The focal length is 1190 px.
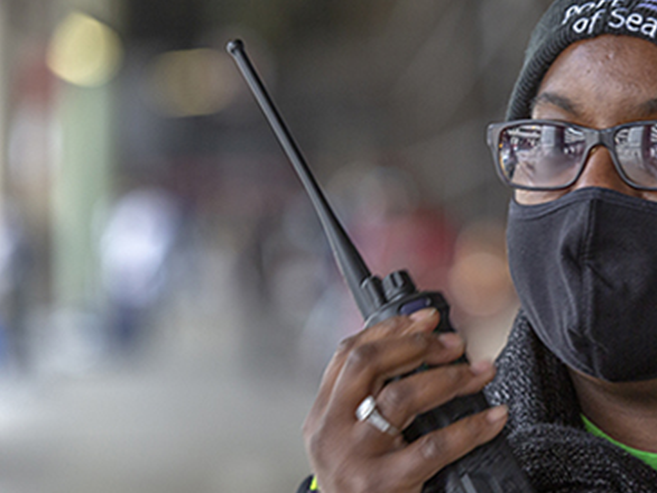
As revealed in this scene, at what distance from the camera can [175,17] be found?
20.8m

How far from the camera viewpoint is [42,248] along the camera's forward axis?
13.2 m

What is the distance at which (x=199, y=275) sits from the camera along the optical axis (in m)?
18.8

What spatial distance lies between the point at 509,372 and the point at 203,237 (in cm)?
1998

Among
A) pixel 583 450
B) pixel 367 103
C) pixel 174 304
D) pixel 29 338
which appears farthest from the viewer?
pixel 367 103

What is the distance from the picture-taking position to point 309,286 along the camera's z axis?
50.0 ft

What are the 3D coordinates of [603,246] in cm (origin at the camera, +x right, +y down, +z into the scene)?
(32, 0, 139)

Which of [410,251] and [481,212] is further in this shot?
[481,212]

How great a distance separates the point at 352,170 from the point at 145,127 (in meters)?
5.08

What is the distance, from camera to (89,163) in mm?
15228

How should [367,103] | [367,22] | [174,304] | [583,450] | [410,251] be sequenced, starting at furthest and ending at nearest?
[367,103] > [367,22] > [174,304] > [410,251] > [583,450]

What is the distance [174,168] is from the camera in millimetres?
28653

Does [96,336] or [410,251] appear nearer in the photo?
[410,251]

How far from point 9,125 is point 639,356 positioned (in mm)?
8589

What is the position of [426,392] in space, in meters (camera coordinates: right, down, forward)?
(0.09, 0.13, 1.08)

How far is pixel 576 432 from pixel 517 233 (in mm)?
271

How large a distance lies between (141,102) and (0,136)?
58.9 ft

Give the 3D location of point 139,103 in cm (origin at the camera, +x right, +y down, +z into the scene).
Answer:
(-420, -318, 2662)

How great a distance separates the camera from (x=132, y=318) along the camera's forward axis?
1435 centimetres

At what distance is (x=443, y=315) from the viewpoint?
3.84ft

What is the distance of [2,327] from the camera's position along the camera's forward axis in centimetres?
1058

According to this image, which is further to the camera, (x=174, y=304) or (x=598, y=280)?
(x=174, y=304)

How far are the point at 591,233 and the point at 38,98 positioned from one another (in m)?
12.6
